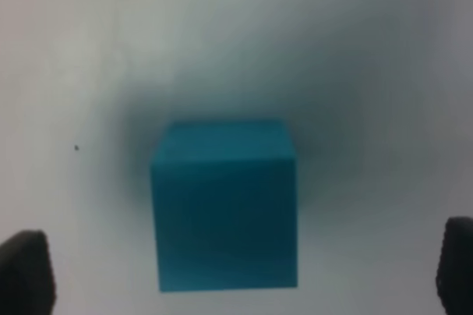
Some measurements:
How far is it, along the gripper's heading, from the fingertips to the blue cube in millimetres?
9 millimetres
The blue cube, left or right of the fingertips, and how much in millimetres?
2 millimetres to the left
